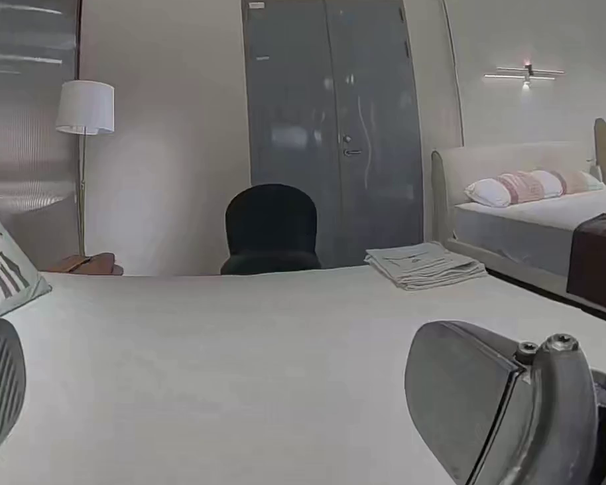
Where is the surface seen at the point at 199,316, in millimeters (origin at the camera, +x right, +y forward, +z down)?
(-259, 959, 201)

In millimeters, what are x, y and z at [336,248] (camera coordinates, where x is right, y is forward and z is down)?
(269, 3059, 53)

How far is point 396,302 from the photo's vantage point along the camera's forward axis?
1.03m

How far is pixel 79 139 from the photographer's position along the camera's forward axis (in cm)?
242.6

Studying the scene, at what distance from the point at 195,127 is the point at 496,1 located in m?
3.17

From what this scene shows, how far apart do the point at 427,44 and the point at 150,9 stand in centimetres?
239.0

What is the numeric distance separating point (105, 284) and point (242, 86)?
201.8 cm

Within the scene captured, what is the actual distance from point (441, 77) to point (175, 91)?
2.27m

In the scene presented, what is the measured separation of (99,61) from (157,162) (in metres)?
0.95

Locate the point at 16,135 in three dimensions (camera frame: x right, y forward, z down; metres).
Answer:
(-1.559, 1.583, -0.519)

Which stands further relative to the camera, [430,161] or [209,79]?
[430,161]

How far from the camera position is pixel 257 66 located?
2.65 m

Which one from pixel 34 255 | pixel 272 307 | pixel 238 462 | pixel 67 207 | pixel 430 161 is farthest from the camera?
pixel 430 161

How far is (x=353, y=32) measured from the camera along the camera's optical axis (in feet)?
9.01

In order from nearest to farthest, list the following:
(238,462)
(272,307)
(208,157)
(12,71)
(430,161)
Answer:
(238,462)
(272,307)
(12,71)
(208,157)
(430,161)

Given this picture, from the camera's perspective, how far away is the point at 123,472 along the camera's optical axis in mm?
404

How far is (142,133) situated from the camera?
253.7cm

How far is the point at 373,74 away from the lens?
9.347 ft

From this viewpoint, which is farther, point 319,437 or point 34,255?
point 34,255

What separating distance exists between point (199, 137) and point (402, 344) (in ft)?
7.62

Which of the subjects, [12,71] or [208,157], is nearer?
[12,71]

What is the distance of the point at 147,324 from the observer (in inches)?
34.66

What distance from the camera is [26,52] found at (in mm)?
1581
